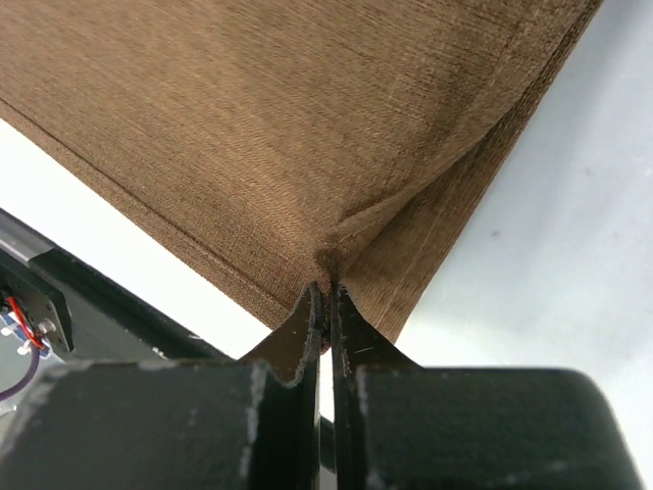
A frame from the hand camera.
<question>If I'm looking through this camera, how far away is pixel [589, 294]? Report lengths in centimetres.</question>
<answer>11.8 cm</answer>
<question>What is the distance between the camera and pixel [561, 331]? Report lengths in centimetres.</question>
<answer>12.8 cm</answer>
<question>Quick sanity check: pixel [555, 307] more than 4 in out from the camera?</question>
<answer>Yes</answer>
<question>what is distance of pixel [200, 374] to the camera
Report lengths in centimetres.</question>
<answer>3.4 cm</answer>
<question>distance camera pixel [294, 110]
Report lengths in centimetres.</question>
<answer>14.8 cm</answer>
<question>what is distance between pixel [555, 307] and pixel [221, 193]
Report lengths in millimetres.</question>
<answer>144 mm</answer>
